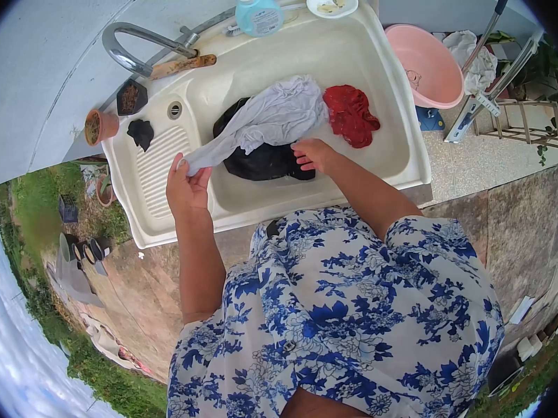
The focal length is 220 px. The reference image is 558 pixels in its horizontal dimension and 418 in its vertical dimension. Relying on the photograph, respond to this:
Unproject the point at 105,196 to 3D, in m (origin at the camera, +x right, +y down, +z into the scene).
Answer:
(-1.664, -0.134, 1.574)

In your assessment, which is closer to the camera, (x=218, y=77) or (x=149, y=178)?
(x=218, y=77)

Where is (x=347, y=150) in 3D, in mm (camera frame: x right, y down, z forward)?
(215, -182, 635)

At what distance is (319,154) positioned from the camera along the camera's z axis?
1.519 feet

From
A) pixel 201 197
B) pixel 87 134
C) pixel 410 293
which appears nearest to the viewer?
pixel 410 293

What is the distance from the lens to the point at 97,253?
202.5cm

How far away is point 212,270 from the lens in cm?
34.5

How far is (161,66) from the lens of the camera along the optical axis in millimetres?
465

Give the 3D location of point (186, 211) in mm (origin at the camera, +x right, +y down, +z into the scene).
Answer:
(-156, 4, 341)

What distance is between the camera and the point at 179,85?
55.0cm

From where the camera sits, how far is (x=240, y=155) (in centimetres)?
62.9

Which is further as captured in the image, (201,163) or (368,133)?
(368,133)

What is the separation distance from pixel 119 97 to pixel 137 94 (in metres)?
0.10

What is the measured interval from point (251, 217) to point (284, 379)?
0.49 m

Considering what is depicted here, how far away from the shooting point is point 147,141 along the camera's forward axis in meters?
0.66

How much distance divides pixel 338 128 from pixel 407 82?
268 millimetres

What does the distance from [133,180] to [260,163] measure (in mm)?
531

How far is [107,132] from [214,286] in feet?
2.23

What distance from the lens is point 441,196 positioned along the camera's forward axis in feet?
3.74

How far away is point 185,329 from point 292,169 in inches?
19.94

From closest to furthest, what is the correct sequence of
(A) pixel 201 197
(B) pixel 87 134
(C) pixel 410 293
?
(C) pixel 410 293 < (A) pixel 201 197 < (B) pixel 87 134

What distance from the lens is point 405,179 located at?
47.9 centimetres

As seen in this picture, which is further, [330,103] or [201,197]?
[330,103]
